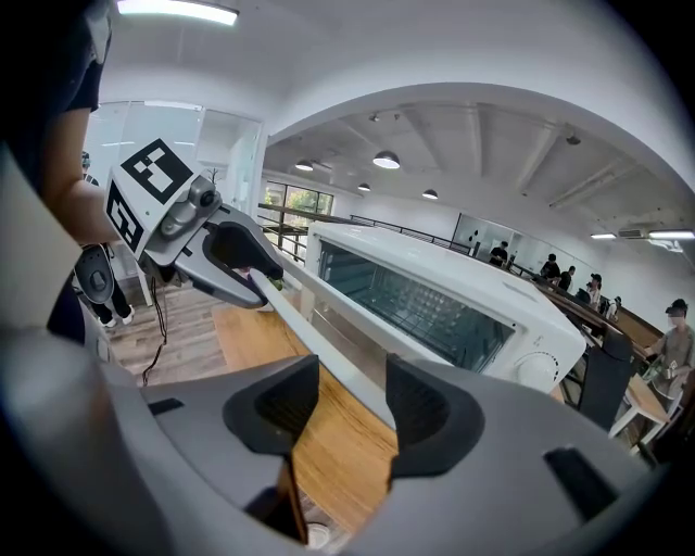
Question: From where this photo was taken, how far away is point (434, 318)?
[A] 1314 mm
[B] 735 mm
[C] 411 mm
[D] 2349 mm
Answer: C

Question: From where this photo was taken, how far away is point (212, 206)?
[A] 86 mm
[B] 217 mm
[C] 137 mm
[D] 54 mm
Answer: C

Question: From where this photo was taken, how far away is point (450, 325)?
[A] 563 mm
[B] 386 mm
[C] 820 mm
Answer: B

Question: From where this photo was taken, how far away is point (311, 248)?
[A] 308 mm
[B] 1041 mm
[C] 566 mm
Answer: A

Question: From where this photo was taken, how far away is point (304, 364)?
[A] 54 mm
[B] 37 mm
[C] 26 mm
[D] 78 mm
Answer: D

